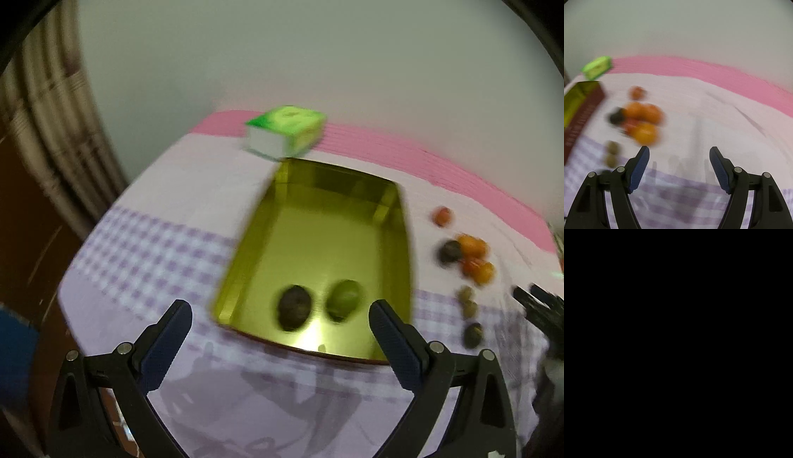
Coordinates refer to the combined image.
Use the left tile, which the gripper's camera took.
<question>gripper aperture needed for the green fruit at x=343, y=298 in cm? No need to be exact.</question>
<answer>5 cm.</answer>
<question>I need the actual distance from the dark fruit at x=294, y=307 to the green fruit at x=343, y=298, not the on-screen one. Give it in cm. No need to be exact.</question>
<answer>5 cm.</answer>
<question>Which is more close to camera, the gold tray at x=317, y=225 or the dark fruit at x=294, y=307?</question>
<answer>The dark fruit.</answer>
